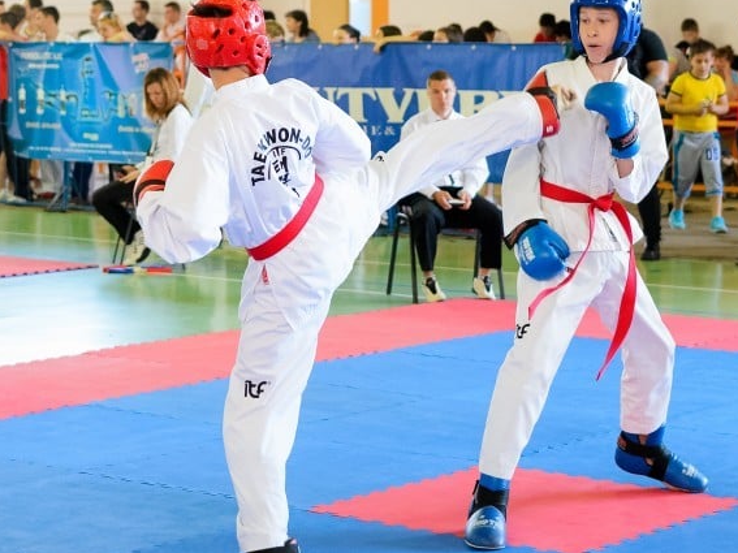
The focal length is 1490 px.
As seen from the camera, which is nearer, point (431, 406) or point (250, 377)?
point (250, 377)

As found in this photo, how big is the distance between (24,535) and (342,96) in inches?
306

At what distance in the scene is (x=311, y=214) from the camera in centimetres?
412

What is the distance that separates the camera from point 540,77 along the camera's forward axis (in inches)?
187

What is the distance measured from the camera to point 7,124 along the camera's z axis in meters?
14.6

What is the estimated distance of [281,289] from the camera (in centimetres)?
406

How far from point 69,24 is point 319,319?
17229 mm

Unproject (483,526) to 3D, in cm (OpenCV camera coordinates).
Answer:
(34, 75, 446)

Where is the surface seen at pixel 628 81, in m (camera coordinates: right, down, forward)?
(0.85, -0.64, 4.88)

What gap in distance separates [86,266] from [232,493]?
595 cm

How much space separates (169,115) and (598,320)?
325cm

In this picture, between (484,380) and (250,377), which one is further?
(484,380)

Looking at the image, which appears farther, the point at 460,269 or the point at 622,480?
the point at 460,269

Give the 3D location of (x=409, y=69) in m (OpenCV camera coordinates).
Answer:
(0.32, -1.63, 11.67)

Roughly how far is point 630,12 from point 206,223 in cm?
168

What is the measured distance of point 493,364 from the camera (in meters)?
7.28

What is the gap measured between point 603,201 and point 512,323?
362cm

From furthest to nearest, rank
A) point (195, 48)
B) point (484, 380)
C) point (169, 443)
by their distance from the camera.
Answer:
1. point (484, 380)
2. point (169, 443)
3. point (195, 48)

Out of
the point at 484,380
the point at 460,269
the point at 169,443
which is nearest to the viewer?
the point at 169,443

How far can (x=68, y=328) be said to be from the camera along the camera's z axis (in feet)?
27.7

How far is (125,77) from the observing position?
13.4 meters

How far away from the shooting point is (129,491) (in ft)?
16.8

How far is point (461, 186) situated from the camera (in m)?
9.09
